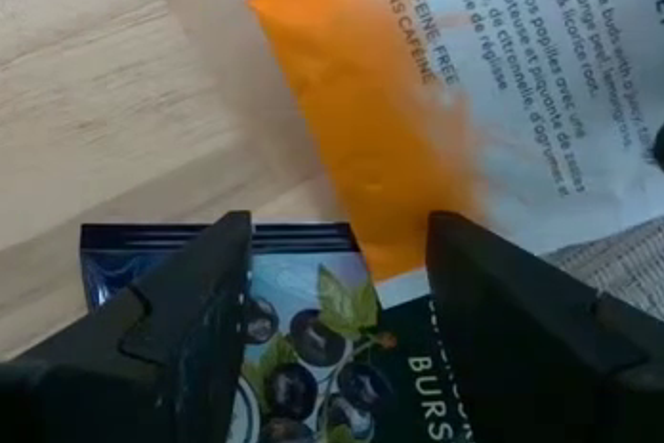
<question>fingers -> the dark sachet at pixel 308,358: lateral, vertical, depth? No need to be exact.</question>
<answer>0 cm left, then 2 cm down, then 1 cm back</answer>
